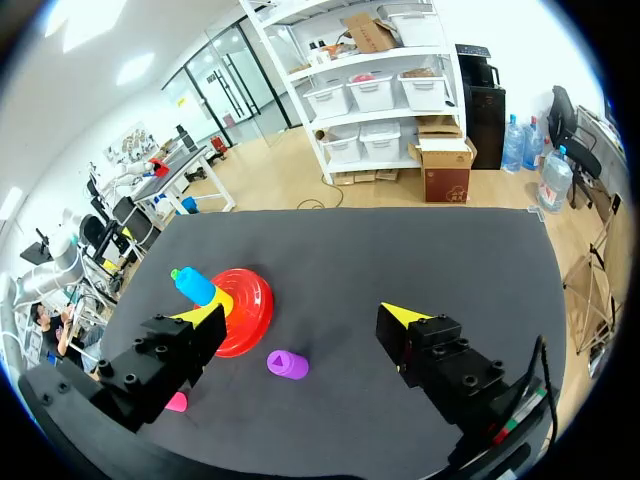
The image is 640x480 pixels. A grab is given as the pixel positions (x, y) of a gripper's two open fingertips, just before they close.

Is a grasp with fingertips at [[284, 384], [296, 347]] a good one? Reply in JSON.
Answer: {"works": true}

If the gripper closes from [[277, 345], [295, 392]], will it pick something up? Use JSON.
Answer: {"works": true}

